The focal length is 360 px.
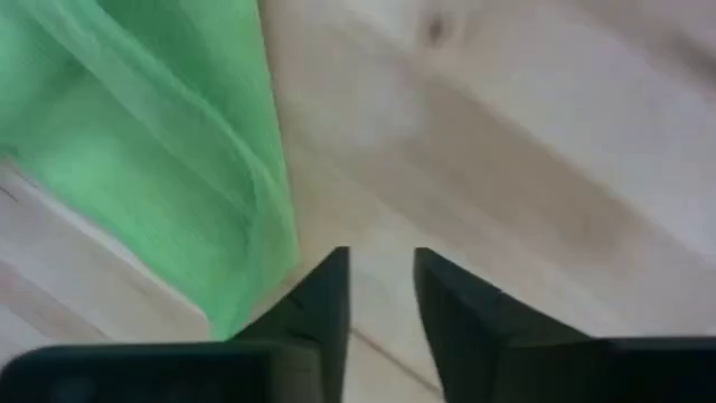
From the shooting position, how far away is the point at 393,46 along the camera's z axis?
0.379 ft

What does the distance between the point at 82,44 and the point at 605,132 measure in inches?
7.04

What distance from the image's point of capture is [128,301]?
172mm

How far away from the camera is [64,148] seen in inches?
5.73

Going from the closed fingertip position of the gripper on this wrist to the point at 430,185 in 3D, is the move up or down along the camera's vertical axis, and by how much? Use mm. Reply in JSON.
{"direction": "up", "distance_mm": 24}

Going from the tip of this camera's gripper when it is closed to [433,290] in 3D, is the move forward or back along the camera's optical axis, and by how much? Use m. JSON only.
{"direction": "back", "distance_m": 0.022}

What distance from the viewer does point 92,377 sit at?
0.03 meters

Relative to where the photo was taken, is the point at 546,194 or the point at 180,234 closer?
the point at 546,194

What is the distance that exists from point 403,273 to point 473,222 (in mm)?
33

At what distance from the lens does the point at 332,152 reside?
130 mm

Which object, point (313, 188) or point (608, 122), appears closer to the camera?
point (608, 122)

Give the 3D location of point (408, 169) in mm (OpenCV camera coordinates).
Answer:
(18, -11, 126)

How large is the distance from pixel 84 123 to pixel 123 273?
0.07 m

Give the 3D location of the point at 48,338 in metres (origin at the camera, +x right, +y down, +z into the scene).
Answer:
(-0.163, 0.072, 0.190)

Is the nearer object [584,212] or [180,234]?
[584,212]

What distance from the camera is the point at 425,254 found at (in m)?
0.10

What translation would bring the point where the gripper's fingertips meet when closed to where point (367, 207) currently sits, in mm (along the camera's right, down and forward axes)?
(-6, -16, 25)

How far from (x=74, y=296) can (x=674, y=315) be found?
254 millimetres

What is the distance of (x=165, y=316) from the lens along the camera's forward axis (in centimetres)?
17.0

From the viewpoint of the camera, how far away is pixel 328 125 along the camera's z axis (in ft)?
0.42

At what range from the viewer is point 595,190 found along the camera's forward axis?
0.12 metres

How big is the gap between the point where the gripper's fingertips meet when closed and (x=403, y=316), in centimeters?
4.5

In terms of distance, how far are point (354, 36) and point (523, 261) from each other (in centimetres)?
9.6

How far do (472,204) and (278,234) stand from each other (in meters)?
0.07

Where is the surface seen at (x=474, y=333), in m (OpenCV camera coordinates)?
(0.022, 0.024, 0.066)
